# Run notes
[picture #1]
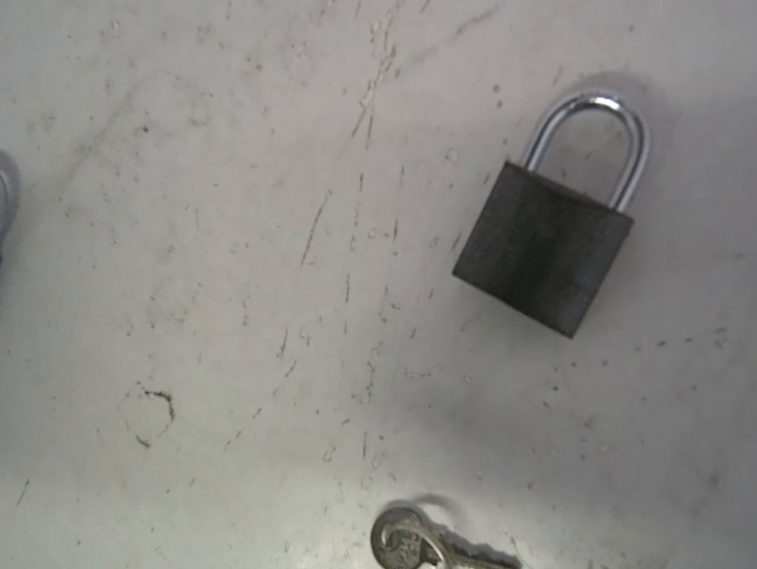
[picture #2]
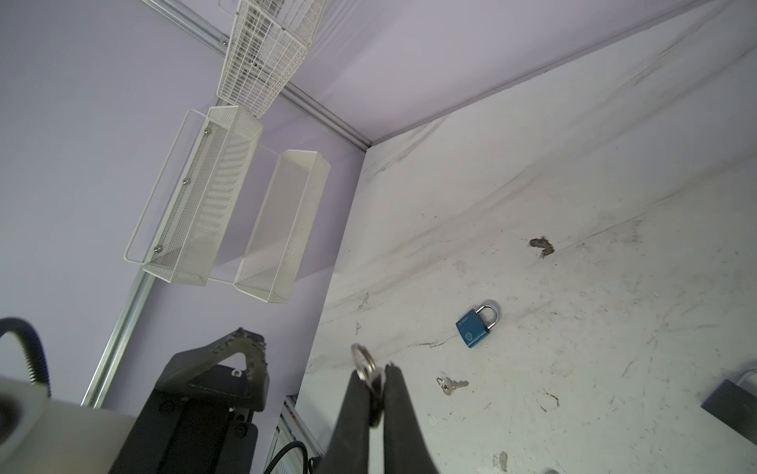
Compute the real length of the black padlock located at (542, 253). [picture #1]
5.3 centimetres.
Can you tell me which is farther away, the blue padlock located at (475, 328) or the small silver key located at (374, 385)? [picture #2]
The blue padlock.
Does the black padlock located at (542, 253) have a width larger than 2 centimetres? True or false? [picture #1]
True.
